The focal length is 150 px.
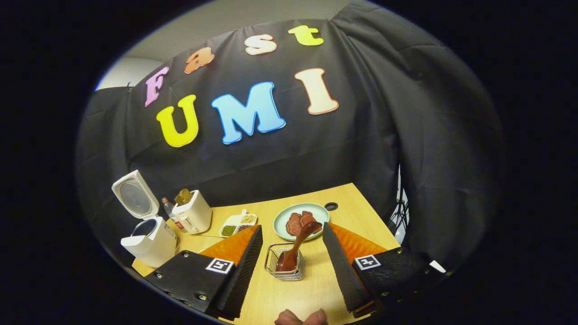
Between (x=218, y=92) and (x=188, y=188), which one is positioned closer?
(x=218, y=92)

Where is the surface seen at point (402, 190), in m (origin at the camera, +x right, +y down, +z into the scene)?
(0.676, 0.169, 0.658)

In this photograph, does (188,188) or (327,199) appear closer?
(327,199)

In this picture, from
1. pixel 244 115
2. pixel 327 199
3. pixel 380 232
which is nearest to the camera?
pixel 380 232

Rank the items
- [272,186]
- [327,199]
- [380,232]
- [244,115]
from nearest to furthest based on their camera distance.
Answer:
[380,232], [327,199], [244,115], [272,186]

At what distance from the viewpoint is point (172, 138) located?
2.092 feet

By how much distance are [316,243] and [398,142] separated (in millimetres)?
633

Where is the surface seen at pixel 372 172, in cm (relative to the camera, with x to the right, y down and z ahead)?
(44.7, 4.1, 68.7)

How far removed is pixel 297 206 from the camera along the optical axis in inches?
22.55

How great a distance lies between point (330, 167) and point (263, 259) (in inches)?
22.96

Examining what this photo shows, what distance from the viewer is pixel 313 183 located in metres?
0.78

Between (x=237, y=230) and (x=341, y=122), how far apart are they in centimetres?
74.2

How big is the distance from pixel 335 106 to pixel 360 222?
610mm

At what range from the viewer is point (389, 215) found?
759 mm

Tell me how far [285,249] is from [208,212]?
53.8 cm

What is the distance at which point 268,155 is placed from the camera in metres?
0.74

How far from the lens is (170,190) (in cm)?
73.5

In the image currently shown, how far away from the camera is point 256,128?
0.70 m

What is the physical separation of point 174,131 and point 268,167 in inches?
25.09

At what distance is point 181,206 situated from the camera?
18.70 inches

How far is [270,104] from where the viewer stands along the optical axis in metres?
0.66

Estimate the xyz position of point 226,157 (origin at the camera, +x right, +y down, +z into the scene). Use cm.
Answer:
(-34.0, -5.0, 72.8)

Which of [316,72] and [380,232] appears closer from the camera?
[380,232]
